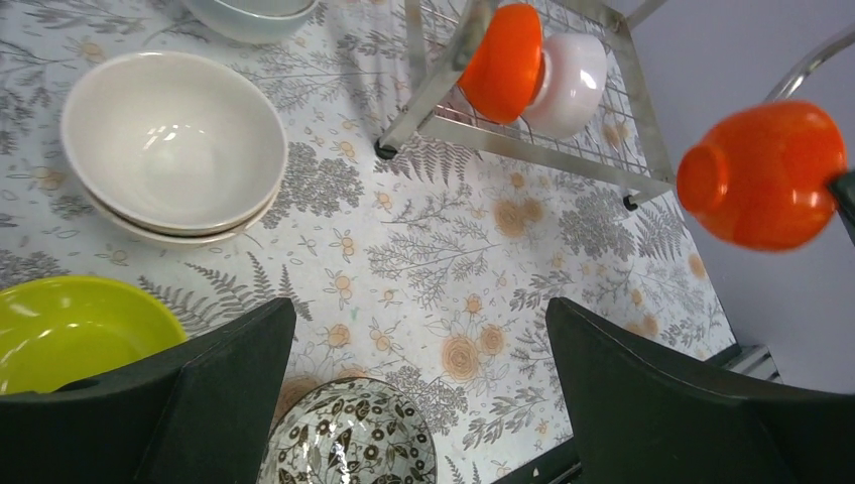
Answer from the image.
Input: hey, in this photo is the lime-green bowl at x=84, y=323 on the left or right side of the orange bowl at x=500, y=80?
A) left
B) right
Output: A)
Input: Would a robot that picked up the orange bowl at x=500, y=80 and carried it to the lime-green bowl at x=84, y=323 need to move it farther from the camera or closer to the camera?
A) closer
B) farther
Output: A)
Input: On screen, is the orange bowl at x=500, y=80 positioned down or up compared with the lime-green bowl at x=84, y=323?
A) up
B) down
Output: A)
